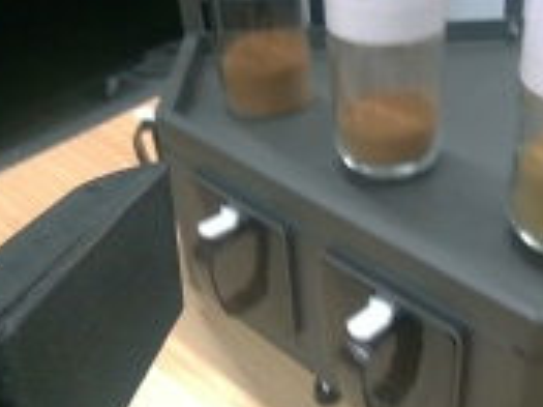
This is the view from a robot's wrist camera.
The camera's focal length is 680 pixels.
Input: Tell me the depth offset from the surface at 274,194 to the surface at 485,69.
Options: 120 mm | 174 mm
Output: 120 mm
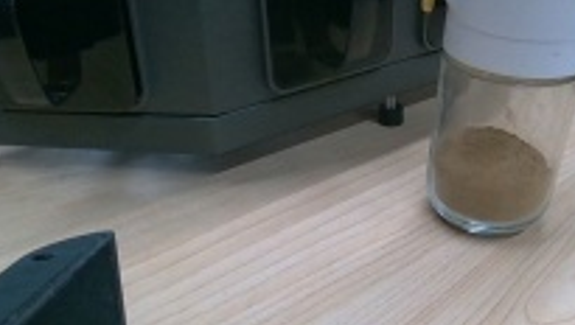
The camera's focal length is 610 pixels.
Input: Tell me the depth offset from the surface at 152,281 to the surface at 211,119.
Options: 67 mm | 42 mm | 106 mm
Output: 42 mm
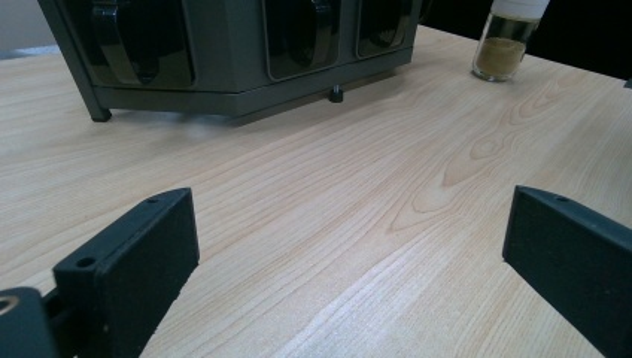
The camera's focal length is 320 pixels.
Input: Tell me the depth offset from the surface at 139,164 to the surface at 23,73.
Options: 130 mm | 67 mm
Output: 130 mm
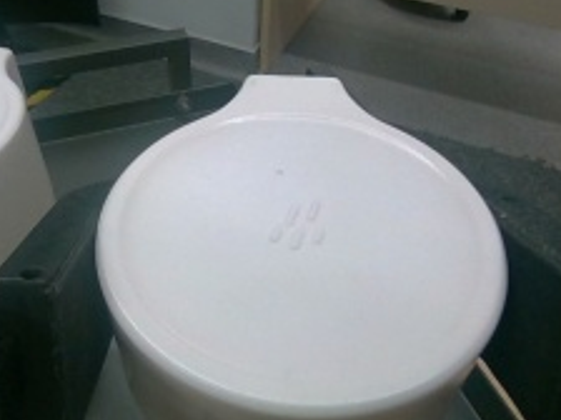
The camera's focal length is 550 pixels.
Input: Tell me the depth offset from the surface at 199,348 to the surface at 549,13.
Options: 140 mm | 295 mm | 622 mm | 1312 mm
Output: 1312 mm
